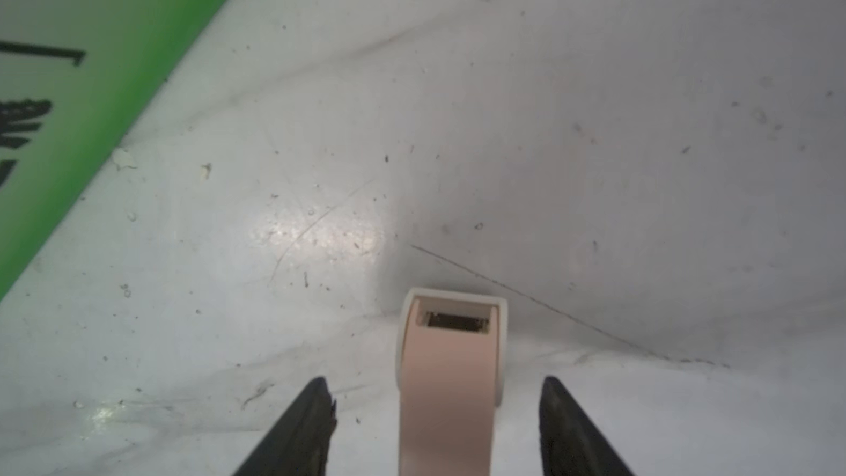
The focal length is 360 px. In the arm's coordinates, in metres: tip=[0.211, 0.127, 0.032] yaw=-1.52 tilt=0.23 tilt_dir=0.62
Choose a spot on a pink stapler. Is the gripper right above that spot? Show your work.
Pink stapler: pixel (444, 400)
Going straight down, the gripper lands at: (436, 397)
Gap right in the image ≈ 0.002 m
Gap up in the image ≈ 0.005 m
Image right, in the arm's axes = (cos(yaw), sin(yaw)) = (cos(-1.52), sin(-1.52)) = (0.051, -0.999)
Image up, in the arm's axes = (-sin(yaw), cos(yaw)) = (0.999, 0.051)
Move = gap right × image right + gap up × image up = 0.002 × (0.051, -0.999) + 0.005 × (0.999, 0.051) = (0.005, -0.002) m
New position = tip + move = (0.211, 0.127) + (0.005, -0.002) = (0.216, 0.125) m
Length of the move = √(0.005² + (-0.002)²) = 0.005 m
Lined up (within 0.02 m)? 0.005 < 0.02, so yes
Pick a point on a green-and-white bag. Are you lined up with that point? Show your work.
Green-and-white bag: pixel (101, 10)
Going straight down, the gripper lands at: (436, 397)
Gap right in the image ≈ -0.069 m
Gap up in the image ≈ 0.088 m
Image right, in the arm's axes = (cos(yaw), sin(yaw)) = (cos(-1.52), sin(-1.52)) = (0.051, -0.999)
Image up, in the arm's axes = (-sin(yaw), cos(yaw)) = (0.999, 0.051)
Move = gap right × image right + gap up × image up = -0.069 × (0.051, -0.999) + 0.088 × (0.999, 0.051) = (0.084, 0.073) m
New position = tip + move = (0.211, 0.127) + (0.084, 0.073) = (0.295, 0.200) m
Length of the move = √(0.084² + 0.073²) = 0.111 m
Lined up (within 0.02 m)? 0.111 ≥ 0.02, so no
